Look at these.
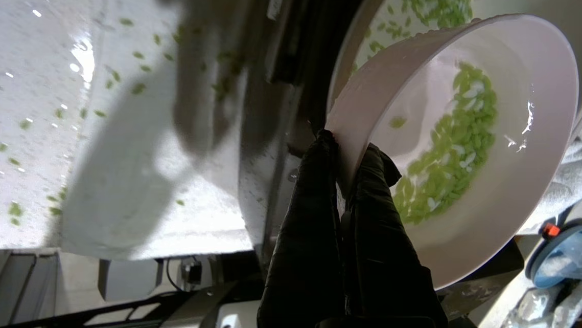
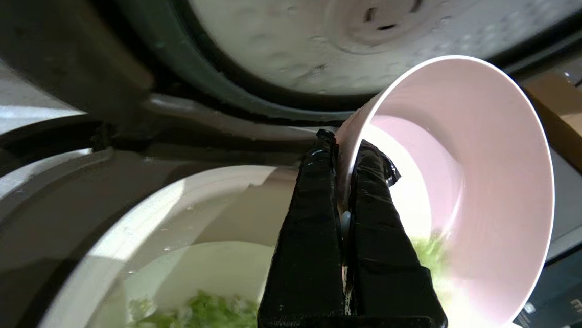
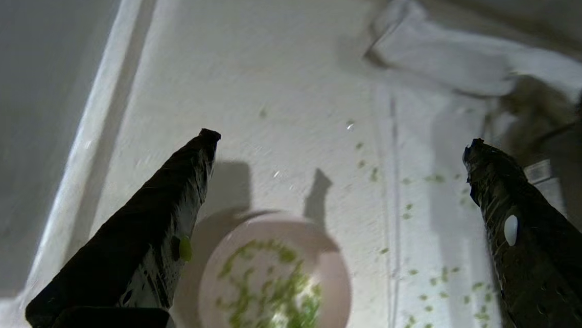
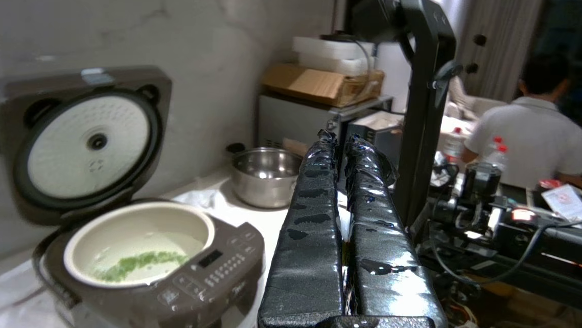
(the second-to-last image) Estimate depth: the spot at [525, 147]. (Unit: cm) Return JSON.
{"answer_cm": 44.6}

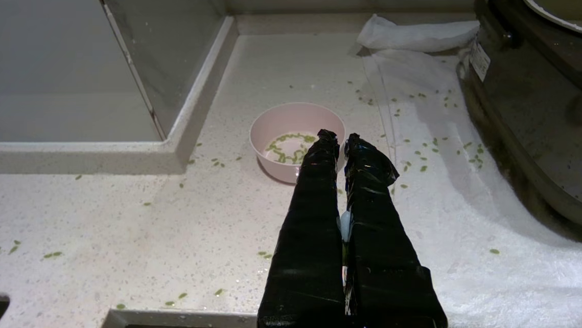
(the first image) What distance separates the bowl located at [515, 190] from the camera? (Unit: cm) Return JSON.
{"answer_cm": 18.6}

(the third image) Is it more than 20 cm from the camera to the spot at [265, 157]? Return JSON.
{"answer": true}

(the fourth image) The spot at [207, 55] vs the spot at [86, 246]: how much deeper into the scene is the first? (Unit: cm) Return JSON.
{"answer_cm": 42.6}

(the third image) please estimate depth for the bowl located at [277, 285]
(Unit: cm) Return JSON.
{"answer_cm": 30.2}

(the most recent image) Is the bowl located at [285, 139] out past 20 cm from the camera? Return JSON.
{"answer": true}

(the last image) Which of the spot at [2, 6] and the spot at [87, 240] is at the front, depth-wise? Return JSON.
{"answer": "spot at [2, 6]"}

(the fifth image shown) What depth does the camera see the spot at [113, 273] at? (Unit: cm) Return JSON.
{"answer_cm": 34.2}

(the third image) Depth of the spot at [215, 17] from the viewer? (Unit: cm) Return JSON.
{"answer_cm": 39.3}

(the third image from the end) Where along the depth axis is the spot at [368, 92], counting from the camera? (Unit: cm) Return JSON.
{"answer_cm": 42.3}

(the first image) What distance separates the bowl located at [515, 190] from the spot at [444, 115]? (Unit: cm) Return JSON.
{"answer_cm": 6.0}

